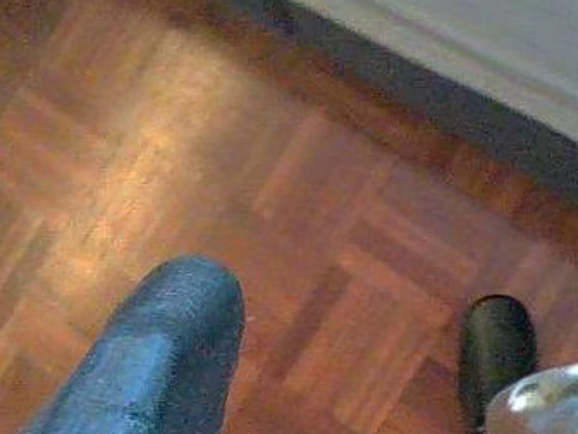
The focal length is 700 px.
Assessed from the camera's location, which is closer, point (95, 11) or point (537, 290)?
point (537, 290)

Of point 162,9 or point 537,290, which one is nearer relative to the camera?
point 537,290

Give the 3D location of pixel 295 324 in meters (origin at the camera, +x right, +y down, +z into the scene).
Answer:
(0.007, 0.107, 0.684)

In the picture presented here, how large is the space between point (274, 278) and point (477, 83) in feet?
1.087

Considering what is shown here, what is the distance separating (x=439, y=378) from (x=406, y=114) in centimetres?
25.9

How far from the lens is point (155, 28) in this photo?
74.2 centimetres

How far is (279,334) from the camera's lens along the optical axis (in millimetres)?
687

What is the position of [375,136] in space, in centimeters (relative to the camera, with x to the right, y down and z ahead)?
(8.6, -7.8, 68.0)

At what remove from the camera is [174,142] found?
726mm

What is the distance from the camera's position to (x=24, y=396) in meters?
0.743

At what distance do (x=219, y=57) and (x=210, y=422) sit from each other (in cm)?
66.5

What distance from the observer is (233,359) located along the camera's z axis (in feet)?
0.332

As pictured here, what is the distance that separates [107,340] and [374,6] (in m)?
0.380

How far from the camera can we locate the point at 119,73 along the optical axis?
0.747 metres

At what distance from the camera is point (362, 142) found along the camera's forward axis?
2.239 feet

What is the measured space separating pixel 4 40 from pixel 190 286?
775 millimetres

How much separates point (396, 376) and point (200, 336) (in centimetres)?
60.4

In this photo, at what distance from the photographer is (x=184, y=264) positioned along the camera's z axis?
101mm

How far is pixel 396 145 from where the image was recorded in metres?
0.674

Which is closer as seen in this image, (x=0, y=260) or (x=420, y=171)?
(x=420, y=171)

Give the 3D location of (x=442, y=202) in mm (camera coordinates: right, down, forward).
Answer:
(150, -14, 660)
